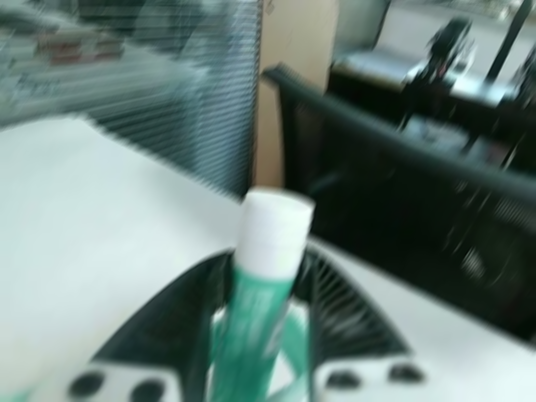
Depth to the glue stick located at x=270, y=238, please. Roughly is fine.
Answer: 5 inches.
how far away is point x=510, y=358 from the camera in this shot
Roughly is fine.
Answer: 16 inches.
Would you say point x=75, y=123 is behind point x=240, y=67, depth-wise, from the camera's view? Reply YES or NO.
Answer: NO.
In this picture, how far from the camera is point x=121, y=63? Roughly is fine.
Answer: 31 inches.
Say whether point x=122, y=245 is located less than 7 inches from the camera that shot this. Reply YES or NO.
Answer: NO.
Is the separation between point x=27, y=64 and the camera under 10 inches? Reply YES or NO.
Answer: NO.
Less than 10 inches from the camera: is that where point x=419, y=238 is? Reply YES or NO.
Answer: NO.
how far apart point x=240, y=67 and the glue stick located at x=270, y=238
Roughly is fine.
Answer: 39 inches.
